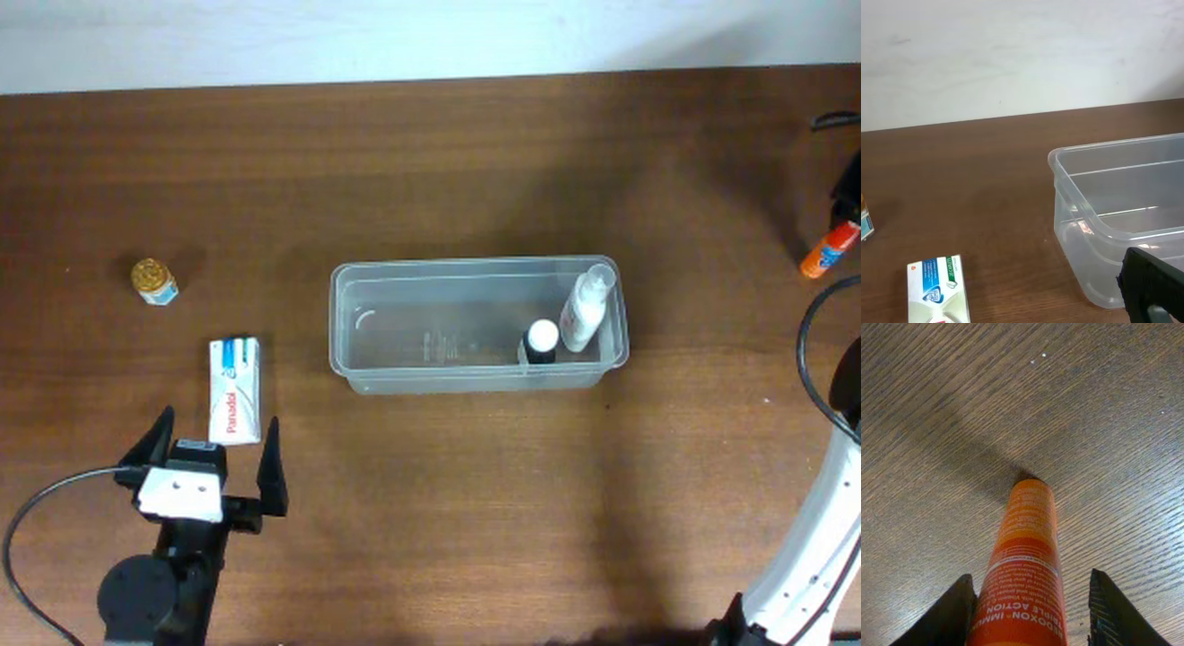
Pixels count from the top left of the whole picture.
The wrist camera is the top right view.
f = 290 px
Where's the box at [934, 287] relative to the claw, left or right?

The answer is left.

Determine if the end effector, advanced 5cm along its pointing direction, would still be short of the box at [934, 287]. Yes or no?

yes

